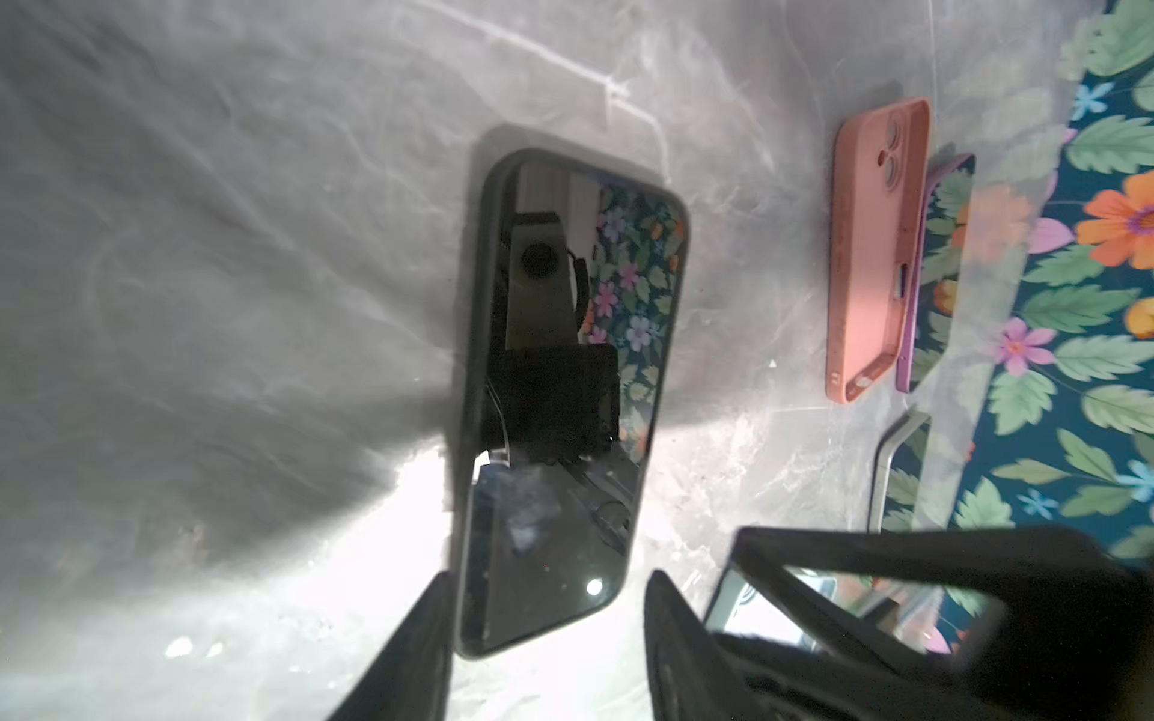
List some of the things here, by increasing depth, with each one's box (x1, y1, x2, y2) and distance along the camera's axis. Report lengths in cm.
- black smartphone: [454, 150, 689, 656]; 12.4 cm
- pink phone case: [826, 98, 931, 403]; 21.5 cm
- purple phone case: [896, 153, 973, 393]; 29.0 cm

